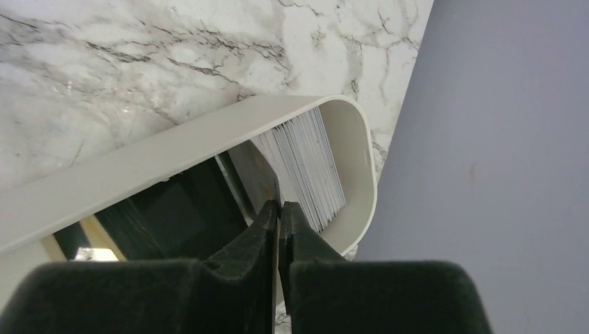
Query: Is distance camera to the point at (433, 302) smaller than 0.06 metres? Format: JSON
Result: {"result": true}
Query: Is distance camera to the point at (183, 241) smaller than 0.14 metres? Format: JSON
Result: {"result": false}
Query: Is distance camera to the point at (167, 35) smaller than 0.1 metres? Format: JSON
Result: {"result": false}
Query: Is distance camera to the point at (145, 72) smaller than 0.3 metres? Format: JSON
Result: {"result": true}
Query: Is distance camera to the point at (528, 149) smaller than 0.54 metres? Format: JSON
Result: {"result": true}
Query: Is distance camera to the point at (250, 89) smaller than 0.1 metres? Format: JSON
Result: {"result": false}
